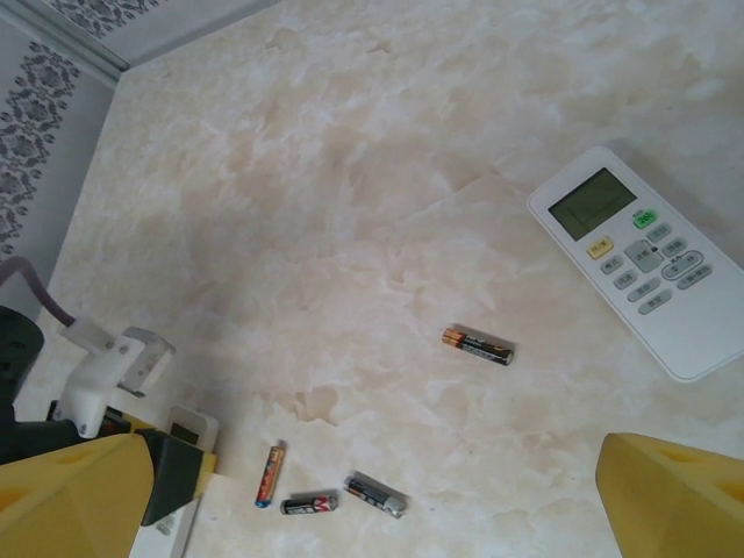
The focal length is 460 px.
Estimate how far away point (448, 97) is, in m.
0.350
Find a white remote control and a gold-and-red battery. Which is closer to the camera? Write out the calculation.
White remote control: at (665, 278), depth ≈ 22.4 cm
Gold-and-red battery: at (267, 487), depth ≈ 32.8 cm
Compare the depths: 22.4 < 32.8
Closer to the camera: white remote control
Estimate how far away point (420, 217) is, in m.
0.332
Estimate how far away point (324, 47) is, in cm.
45.1
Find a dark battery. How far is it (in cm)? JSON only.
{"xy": [319, 505], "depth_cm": 30.0}
